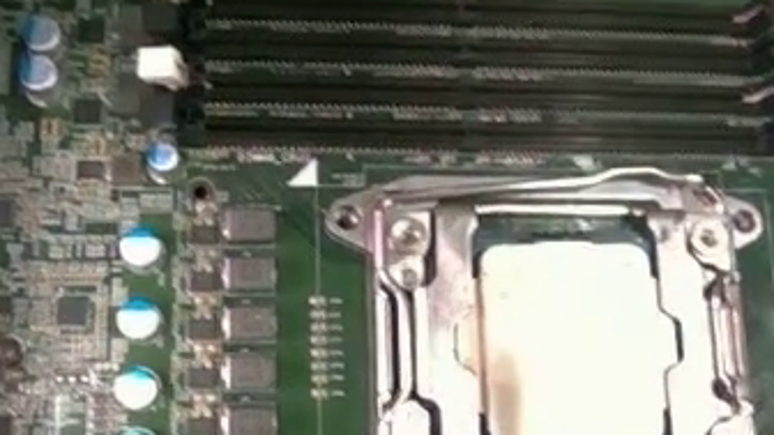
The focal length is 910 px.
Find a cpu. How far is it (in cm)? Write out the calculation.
Position in the image: (577, 348)
Edge pixels: (480, 344), (676, 344)
Apparent size = 676 − 480 = 196 px
Physical size ≈ 4.5 cm
Distance = focal length × physical size / apparent size = 910 × 4.5 / 196 = 20.9 cm
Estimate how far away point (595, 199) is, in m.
0.211
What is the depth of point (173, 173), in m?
0.202
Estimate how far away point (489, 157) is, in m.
0.213
